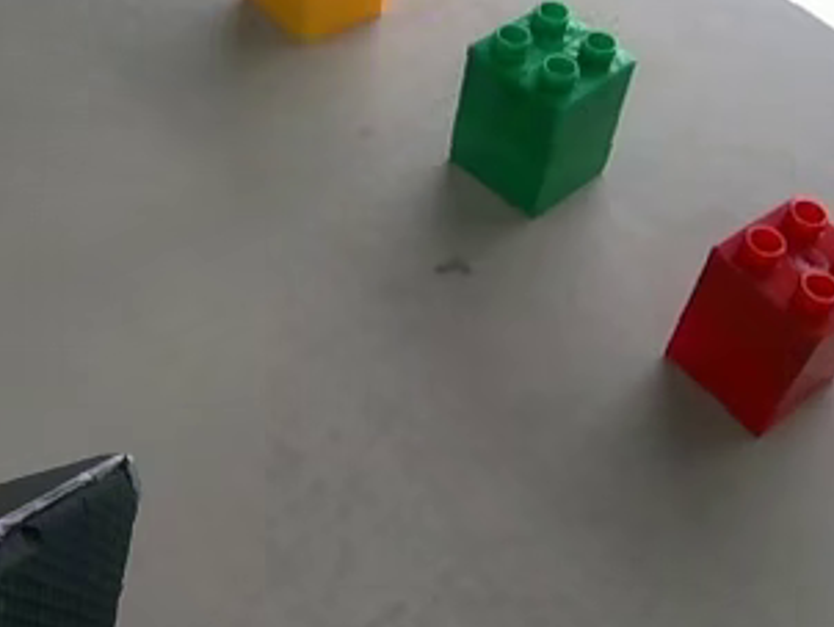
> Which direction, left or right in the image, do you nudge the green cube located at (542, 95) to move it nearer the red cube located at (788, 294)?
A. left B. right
B
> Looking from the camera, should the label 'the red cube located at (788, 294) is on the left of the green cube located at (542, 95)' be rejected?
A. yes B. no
A
